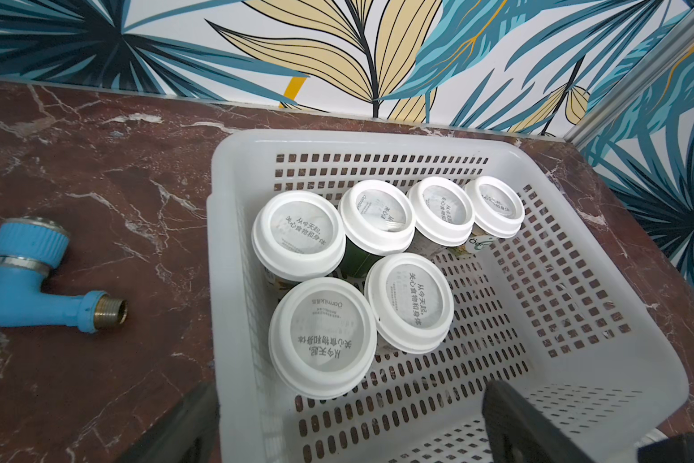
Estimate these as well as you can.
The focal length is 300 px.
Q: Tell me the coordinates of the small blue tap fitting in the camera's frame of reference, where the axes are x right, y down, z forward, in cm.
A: (-22.9, 4.9, 20.1)
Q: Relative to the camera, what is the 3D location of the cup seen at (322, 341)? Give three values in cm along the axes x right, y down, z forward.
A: (-1.8, 7.2, 19.6)
